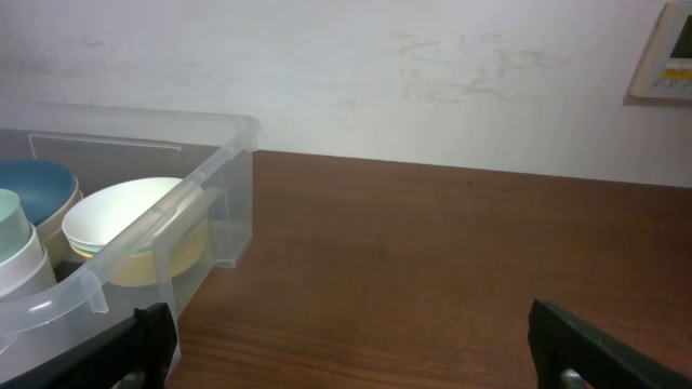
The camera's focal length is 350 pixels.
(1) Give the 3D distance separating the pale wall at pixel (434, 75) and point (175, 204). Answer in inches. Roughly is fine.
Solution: Approximately 18 in.
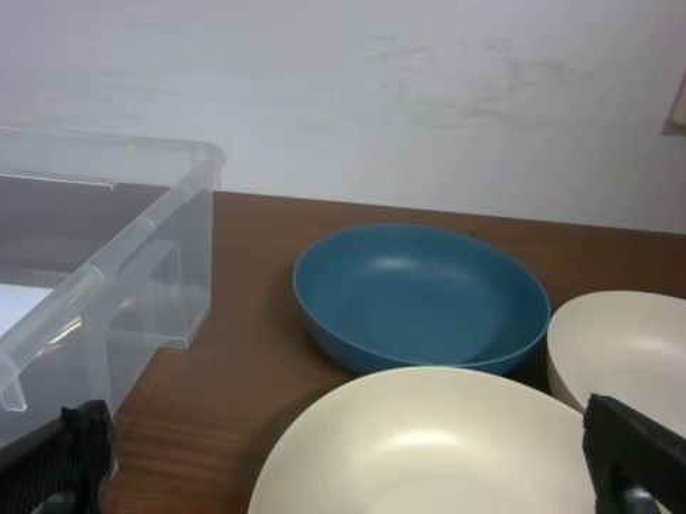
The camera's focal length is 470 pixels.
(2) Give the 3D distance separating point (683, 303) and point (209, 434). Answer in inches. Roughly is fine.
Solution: Approximately 15 in.
